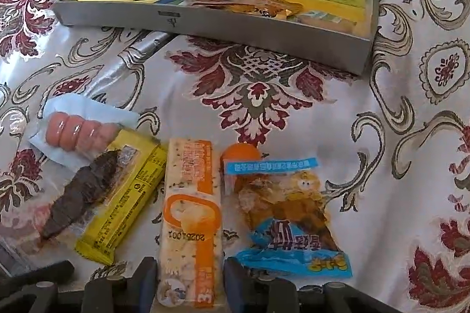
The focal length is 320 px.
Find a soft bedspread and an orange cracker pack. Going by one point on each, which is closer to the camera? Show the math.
Soft bedspread: pixel (420, 146), depth ≈ 18.6 cm
Orange cracker pack: pixel (190, 259), depth ≈ 13.5 cm
Compare the depths: 13.5 < 18.6
Closer: orange cracker pack
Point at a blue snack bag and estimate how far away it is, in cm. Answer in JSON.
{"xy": [280, 199], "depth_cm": 19.9}
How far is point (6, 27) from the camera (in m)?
0.325
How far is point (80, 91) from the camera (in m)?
0.266
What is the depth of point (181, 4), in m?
0.258
